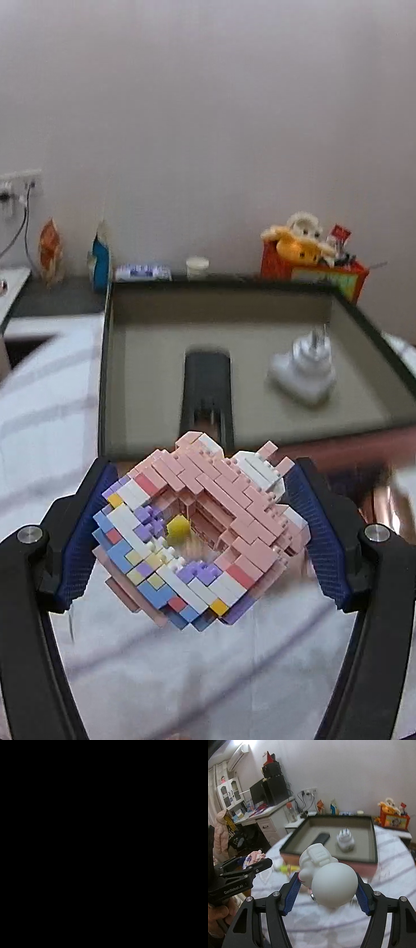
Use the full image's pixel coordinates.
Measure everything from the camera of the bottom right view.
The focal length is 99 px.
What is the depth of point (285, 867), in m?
0.29
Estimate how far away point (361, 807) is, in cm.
107.3
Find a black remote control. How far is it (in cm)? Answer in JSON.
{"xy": [322, 838], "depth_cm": 35.9}
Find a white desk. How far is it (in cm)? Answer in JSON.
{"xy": [263, 815], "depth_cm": 89.6}
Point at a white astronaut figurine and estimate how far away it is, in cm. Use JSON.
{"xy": [327, 876], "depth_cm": 8.4}
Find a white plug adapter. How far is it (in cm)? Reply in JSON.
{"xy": [346, 841], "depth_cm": 29.1}
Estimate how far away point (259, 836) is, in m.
1.61
